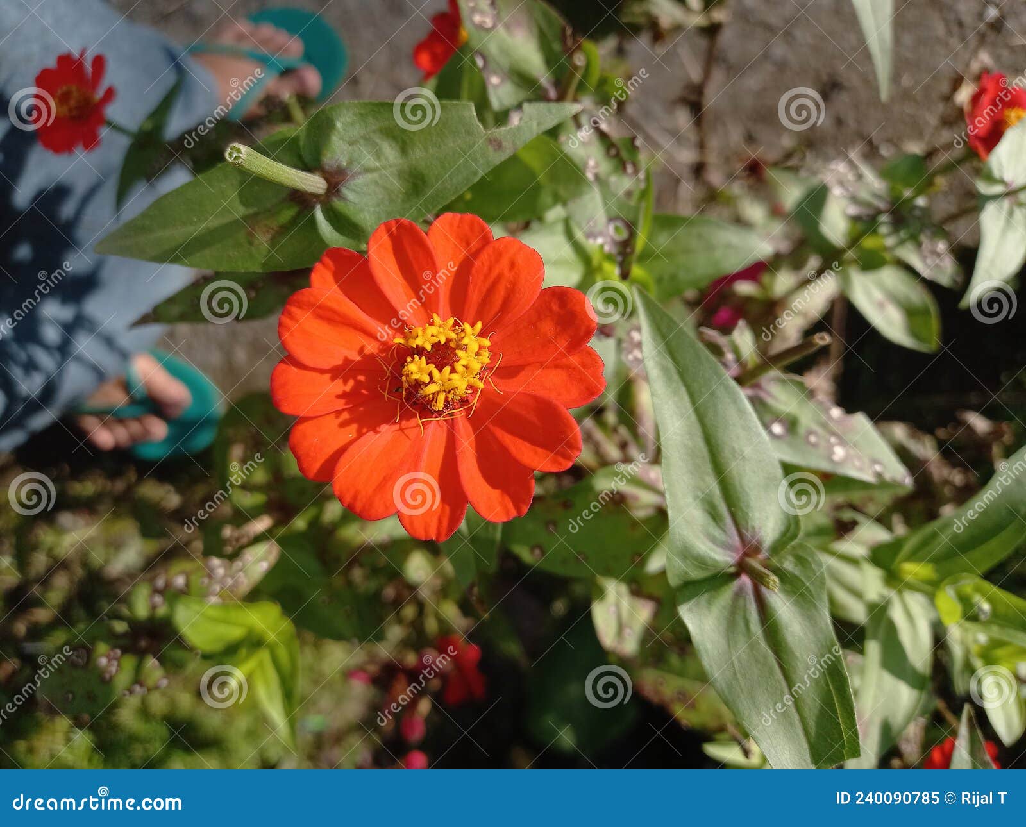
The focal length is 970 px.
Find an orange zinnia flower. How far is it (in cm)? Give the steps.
Pixel: (434, 374)
Endpoints: (271, 395), (594, 352)
Size in the image = √((594 − 271)² + (395 − 352)²) = 326 px
Physical size ≈ 5.8 cm
Depth = focal length × physical size ÷ size in the image = 970 × 5.8 ÷ 326 = 17.3 cm
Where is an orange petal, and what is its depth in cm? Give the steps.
Pixel: (432, 488)
Endpoints: (427, 539), (439, 421)
Size in the image = √((439 − 427)² + (539 − 421)²) = 119 px
Physical size ≈ 2.1 cm
Depth = focal length × physical size ÷ size in the image = 970 × 2.1 ÷ 119 = 17.1 cm
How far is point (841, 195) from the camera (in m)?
0.249
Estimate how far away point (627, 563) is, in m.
0.217
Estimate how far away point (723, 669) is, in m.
0.174
